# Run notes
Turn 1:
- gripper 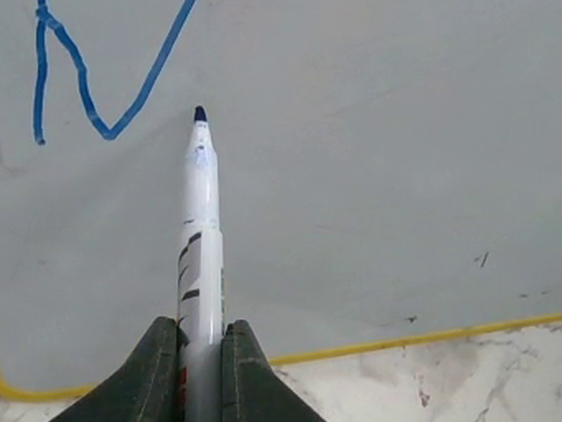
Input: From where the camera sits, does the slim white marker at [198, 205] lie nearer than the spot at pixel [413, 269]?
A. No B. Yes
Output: B
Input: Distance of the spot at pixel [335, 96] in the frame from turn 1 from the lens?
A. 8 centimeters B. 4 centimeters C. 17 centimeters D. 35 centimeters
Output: C
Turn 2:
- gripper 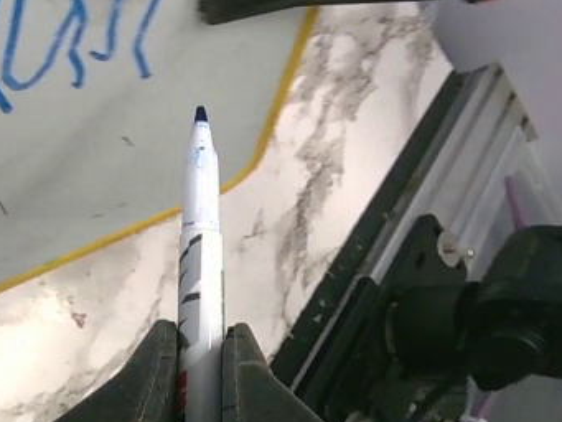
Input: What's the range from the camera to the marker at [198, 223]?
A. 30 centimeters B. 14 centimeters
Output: B
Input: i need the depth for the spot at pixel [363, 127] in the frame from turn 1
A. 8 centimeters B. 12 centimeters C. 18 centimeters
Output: C
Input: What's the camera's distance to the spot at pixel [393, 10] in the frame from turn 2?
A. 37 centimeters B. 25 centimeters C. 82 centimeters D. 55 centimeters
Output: D
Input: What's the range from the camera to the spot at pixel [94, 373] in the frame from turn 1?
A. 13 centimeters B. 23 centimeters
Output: B
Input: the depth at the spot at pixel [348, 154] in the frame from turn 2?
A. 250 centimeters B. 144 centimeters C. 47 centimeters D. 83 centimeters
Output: C
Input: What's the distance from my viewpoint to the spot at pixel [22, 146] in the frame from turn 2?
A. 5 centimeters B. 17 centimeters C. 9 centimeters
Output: B
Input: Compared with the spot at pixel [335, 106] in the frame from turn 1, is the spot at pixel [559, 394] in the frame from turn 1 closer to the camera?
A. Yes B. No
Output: B
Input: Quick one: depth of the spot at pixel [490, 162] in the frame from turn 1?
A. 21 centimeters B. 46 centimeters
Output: A
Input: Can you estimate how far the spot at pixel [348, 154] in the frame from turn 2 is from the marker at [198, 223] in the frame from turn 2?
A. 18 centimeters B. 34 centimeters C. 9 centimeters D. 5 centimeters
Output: B
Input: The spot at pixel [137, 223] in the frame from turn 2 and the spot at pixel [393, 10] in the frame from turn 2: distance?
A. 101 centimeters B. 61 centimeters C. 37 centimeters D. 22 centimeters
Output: C
